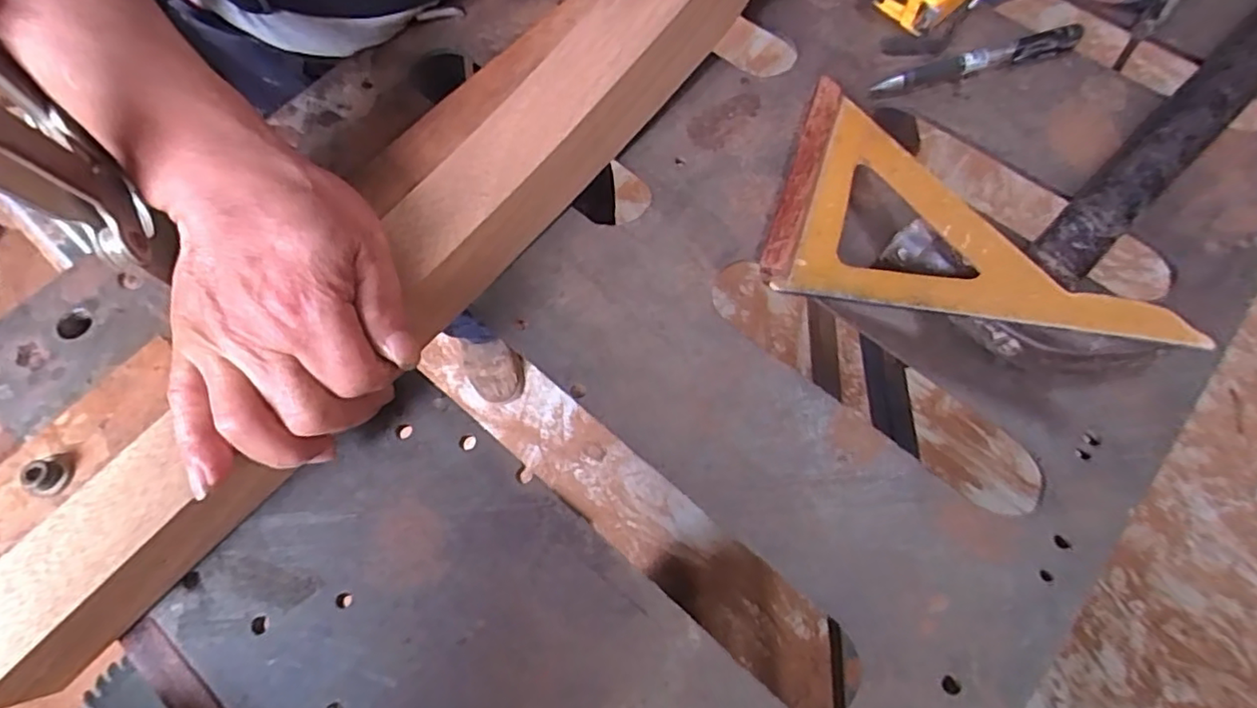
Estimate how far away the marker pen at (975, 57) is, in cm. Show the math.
Edges: (868, 92), (1082, 35)
Real span parallel to the image plane ≈ 14.5 cm
Apparent span = sqrt((1082 - 868)^2 + (92 - 35)^2) = 221 px
Focal length ≈ 600 px
Distance from the camera = focal length * real span / apparent span = 600 * 14.5 / 221 = 39.4 cm
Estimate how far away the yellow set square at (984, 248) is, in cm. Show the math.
Edges: (816, 83), (1208, 350)
Real span parallel to the image plane ≈ 23.9 cm
Apparent span = sqrt((1208 - 816)^2 + (350 - 83)^2) = 474 px
Distance from the camera = focal length * real span / apparent span = 600 * 23.9 / 474 = 30.3 cm
